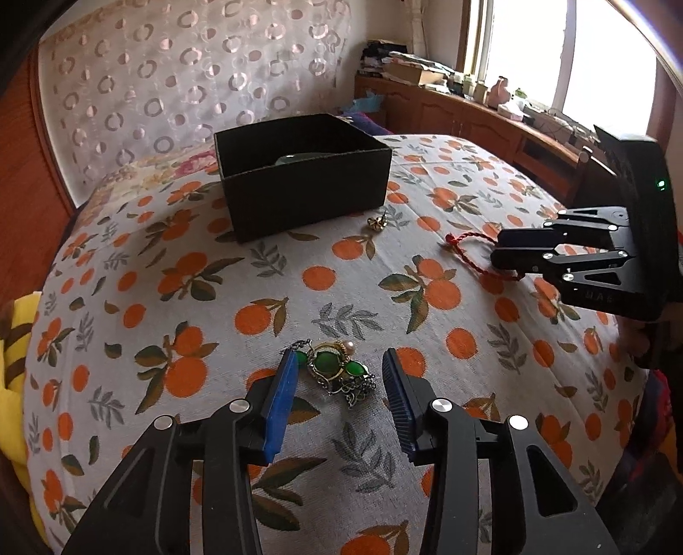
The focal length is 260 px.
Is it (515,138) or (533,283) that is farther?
(515,138)

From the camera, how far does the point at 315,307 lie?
15.4 centimetres

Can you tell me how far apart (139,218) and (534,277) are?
1.276 ft

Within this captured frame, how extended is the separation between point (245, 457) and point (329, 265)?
0.132 metres

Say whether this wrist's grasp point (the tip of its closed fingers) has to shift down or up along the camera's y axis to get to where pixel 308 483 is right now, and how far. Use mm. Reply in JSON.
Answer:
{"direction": "down", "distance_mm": 51}

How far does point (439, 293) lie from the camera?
0.164 m

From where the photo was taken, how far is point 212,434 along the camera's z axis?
0.062m

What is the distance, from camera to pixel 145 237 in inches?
7.61

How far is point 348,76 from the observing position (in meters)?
1.643

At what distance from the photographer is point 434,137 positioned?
1.235 ft

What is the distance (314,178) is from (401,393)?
147mm

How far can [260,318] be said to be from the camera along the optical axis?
0.147 m

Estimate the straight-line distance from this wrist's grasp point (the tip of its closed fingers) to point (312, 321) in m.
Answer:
0.029

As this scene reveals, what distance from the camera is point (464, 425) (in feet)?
0.207

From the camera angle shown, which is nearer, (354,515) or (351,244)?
(354,515)

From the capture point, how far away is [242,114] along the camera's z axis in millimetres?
1559

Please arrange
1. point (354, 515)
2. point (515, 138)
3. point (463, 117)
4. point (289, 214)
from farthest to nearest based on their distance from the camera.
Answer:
point (463, 117) → point (515, 138) → point (289, 214) → point (354, 515)

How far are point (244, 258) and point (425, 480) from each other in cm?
17.6

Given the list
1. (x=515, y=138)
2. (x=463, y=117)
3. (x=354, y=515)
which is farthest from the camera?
(x=463, y=117)

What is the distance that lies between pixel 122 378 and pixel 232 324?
0.279 ft

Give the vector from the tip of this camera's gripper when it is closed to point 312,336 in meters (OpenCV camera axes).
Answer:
(-0.015, -0.010, 0.011)

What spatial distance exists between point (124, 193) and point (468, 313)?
1.175 metres

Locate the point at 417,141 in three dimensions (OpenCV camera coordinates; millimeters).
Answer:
(120, -234, 352)

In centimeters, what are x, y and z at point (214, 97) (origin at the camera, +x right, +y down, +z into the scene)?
(-91.4, -139.2, 134.2)

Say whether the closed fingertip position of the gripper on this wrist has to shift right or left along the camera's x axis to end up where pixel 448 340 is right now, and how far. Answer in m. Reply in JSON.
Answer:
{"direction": "right", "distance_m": 0.063}

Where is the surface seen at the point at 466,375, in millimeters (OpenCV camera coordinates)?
(70, 47, 129)

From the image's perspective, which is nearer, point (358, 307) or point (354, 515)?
point (354, 515)
